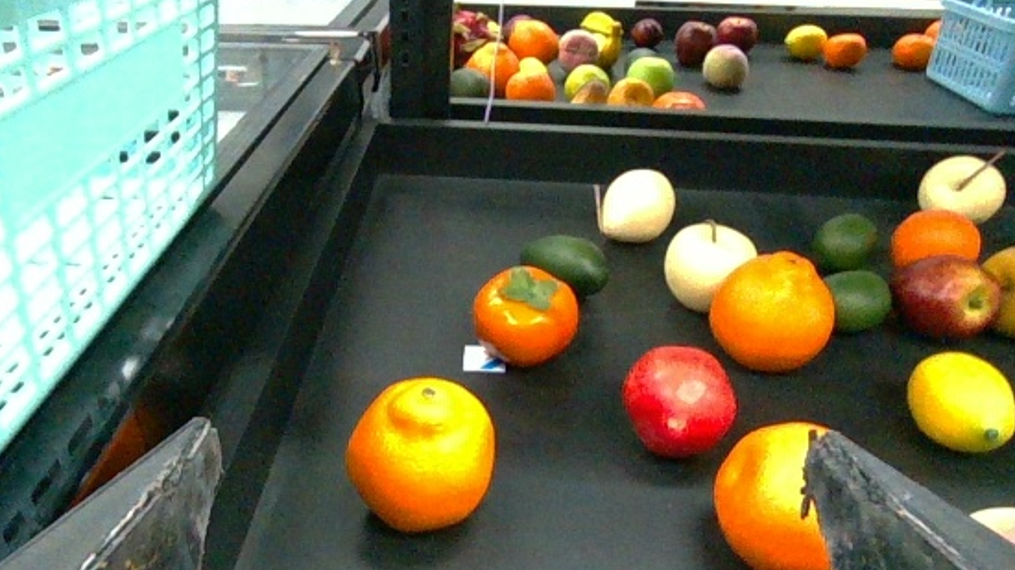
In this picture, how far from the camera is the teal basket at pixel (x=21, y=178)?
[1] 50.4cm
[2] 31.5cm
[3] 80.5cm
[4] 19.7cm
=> [2] 31.5cm
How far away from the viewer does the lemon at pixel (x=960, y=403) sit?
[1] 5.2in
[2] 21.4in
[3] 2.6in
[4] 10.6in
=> [2] 21.4in
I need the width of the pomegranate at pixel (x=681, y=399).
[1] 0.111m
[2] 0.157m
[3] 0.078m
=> [3] 0.078m
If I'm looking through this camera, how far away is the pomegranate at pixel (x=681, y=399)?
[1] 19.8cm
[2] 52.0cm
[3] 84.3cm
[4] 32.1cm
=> [2] 52.0cm
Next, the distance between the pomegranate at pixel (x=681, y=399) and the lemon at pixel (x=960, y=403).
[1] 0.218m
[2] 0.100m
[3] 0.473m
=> [1] 0.218m
